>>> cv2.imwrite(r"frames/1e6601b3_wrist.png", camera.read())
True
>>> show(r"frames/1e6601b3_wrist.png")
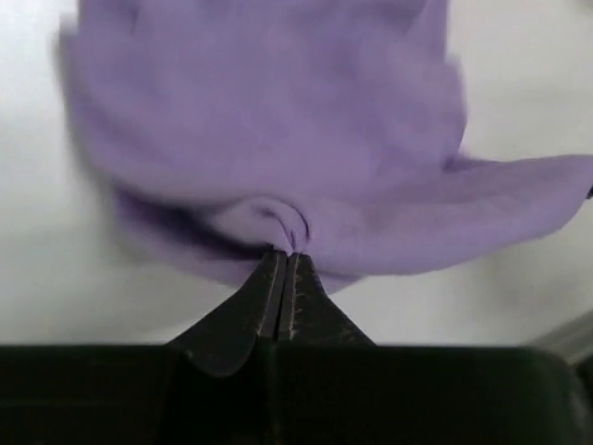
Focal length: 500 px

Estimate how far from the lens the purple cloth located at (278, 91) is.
~299 millimeters

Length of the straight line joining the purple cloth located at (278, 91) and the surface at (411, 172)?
~114 millimeters

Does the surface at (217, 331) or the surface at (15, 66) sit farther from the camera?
the surface at (15, 66)

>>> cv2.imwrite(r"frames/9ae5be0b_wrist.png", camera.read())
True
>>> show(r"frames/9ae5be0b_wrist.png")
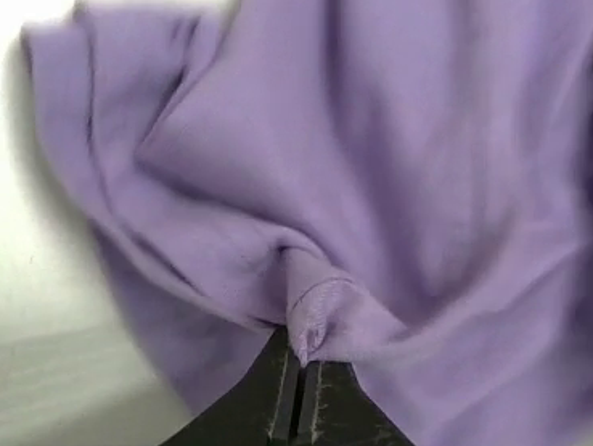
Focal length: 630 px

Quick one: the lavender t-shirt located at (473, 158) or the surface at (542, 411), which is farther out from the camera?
the surface at (542, 411)

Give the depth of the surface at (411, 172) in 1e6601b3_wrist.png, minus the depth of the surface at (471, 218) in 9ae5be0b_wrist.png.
136 millimeters

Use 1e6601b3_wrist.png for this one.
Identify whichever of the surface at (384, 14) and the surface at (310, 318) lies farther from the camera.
the surface at (384, 14)

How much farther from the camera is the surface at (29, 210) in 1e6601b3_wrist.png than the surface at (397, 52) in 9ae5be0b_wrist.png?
35 millimeters

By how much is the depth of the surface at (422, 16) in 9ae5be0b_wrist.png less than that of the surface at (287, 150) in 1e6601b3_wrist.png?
85 millimeters

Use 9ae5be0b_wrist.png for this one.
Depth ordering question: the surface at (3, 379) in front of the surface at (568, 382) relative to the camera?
yes

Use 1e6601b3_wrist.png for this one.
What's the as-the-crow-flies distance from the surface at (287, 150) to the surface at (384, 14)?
~127 millimeters

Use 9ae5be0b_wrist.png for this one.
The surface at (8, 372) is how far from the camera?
~148 millimeters

